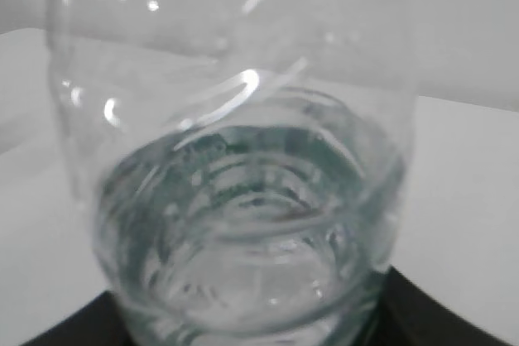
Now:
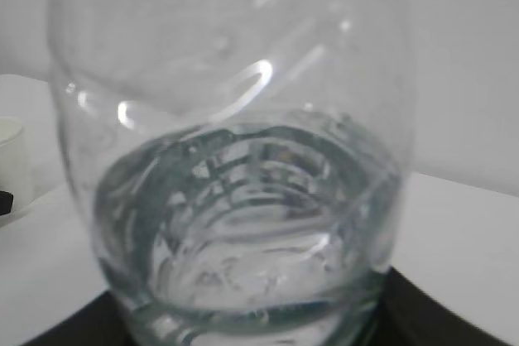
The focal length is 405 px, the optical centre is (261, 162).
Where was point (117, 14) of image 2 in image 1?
out of view
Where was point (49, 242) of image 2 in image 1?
out of view
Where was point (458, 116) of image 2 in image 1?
out of view
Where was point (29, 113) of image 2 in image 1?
[27, 64]
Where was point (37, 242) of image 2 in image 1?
out of view
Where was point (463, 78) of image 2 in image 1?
out of view
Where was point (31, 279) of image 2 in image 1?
out of view
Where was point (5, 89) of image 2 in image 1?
[13, 42]
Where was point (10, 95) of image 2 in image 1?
[16, 48]
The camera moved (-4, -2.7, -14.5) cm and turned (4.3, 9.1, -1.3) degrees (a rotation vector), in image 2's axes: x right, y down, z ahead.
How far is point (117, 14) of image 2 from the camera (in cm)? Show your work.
Same point in image 1: out of view, so can't triangulate
Depth by eye ≈ 48.3 cm
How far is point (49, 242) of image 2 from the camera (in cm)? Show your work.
Same point in image 1: out of view, so can't triangulate
Depth by eye ≈ 40.4 cm
